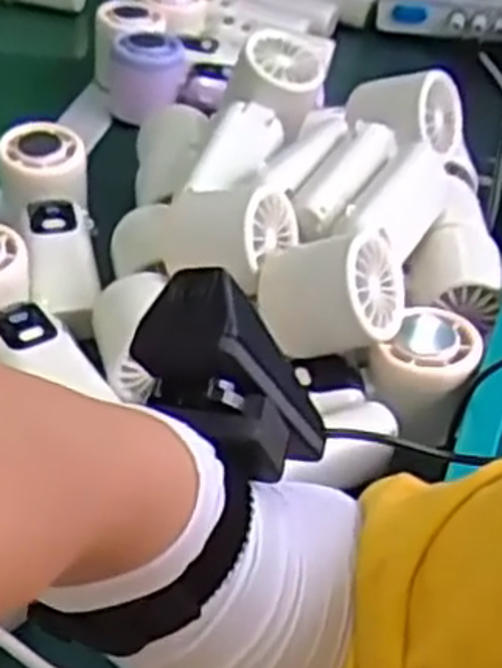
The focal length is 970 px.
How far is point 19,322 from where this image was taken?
1.713 ft

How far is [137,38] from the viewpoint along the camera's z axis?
77.2 cm

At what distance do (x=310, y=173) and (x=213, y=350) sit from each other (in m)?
0.319

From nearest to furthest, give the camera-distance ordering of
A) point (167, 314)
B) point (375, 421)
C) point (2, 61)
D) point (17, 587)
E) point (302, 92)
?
point (17, 587) → point (167, 314) → point (375, 421) → point (302, 92) → point (2, 61)

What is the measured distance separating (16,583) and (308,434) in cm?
13.5

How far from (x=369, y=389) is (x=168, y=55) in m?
0.377

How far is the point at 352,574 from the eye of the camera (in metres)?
0.325

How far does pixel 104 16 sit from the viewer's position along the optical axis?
80.8 cm

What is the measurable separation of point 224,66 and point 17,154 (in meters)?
0.233

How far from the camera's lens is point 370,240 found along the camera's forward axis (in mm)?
476

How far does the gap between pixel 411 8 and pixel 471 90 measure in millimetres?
89

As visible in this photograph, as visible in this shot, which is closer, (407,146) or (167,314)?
(167,314)

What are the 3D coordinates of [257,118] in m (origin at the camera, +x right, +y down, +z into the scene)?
(0.003, -0.128, 0.621)

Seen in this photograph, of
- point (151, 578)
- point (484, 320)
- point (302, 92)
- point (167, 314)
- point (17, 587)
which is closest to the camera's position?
point (17, 587)

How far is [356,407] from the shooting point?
0.483 m

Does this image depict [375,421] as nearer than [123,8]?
Yes

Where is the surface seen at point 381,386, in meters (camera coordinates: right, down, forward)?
(0.066, 0.027, 0.500)

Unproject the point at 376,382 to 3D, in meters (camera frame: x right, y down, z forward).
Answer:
(0.064, 0.026, 0.504)

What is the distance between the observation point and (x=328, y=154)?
585mm

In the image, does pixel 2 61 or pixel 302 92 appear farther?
pixel 2 61

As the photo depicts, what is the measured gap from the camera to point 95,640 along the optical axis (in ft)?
0.815

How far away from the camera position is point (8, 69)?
3.370 ft

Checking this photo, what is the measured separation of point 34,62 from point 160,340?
0.817 meters
